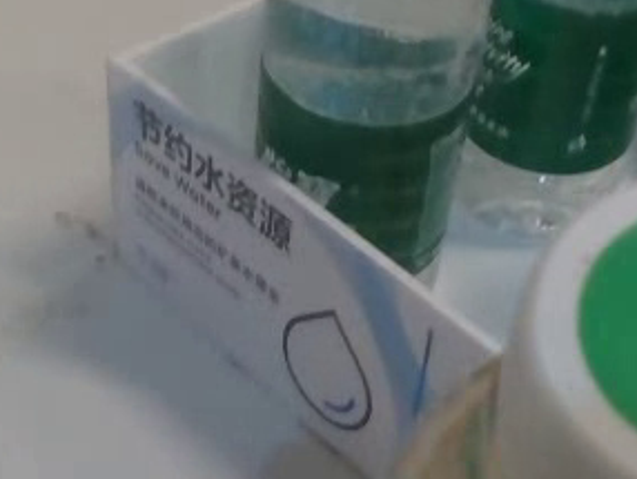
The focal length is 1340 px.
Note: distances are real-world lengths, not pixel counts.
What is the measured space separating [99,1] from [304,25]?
230 millimetres

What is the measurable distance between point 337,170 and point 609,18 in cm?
10.4

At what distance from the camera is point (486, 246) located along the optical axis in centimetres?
46.9

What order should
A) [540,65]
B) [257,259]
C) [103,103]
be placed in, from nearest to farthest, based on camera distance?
[257,259] < [540,65] < [103,103]

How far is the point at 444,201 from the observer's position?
0.40m

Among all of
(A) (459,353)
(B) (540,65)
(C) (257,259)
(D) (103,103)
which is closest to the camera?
(A) (459,353)

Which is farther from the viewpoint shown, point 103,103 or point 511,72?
point 103,103

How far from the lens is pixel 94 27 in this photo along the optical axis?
21.55 inches

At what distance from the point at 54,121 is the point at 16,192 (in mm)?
42

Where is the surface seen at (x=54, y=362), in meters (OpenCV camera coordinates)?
(-0.081, 0.038, 0.412)

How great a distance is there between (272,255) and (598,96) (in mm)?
125

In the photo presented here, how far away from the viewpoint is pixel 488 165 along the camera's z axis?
0.46m

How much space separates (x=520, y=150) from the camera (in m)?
0.45

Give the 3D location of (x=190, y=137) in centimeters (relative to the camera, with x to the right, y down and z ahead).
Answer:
(-3.6, -2.9, 38.5)

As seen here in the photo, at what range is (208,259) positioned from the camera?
1.330 feet

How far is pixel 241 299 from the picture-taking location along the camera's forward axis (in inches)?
15.80

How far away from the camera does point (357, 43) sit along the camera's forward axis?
0.35 metres

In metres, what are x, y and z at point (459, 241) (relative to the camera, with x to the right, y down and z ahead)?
(0.049, 0.001, 0.469)

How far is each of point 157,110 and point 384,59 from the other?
7.5cm

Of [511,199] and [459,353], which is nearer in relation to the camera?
[459,353]

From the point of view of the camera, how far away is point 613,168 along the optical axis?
46.3cm

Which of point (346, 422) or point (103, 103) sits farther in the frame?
point (103, 103)

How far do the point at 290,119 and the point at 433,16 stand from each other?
0.05 m
